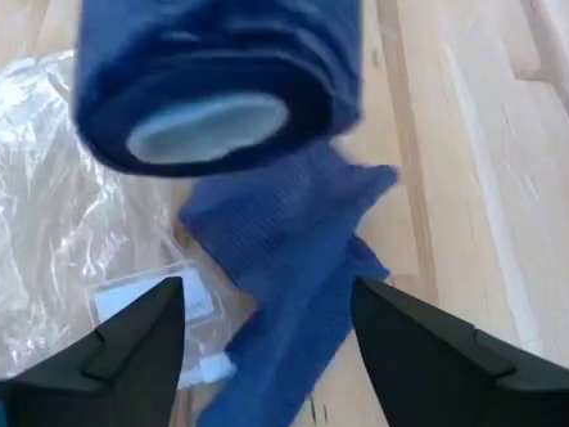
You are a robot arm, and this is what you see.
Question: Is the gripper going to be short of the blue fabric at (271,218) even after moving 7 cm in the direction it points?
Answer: yes

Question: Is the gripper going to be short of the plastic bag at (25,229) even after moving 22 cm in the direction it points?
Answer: no

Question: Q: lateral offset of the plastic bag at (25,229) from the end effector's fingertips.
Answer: left 4.3 in

